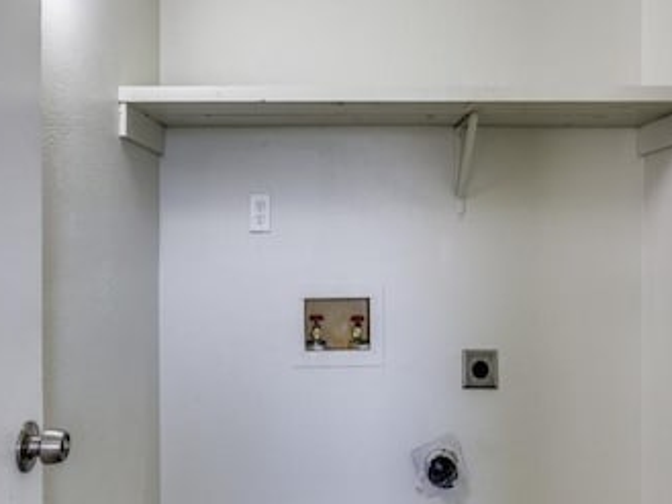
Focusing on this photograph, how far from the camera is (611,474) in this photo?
185 cm

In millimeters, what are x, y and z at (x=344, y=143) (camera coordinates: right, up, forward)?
(28, 337, 1851)

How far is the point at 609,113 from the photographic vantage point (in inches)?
64.5

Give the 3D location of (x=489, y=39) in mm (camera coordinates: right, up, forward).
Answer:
(478, 661, 1843)

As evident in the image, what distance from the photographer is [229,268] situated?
188 cm

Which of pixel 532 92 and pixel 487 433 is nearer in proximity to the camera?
pixel 532 92

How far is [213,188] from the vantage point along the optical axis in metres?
1.87

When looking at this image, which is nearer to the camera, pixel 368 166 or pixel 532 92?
pixel 532 92

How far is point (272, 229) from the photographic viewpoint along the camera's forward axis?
1.87 m

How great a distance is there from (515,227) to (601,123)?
40cm

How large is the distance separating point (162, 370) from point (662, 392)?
59.0 inches

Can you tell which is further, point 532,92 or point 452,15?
point 452,15

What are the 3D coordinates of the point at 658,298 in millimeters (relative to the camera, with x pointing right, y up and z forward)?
(956, -137, 1755)

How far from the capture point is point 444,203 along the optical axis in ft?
6.08

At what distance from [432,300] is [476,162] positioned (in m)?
0.45

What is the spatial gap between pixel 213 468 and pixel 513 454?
0.93m

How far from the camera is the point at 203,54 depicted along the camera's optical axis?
1.86m

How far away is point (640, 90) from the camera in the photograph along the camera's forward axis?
1481 mm

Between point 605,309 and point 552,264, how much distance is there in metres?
0.22

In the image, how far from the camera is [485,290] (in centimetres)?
186

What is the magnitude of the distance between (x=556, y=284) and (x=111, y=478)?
137 cm
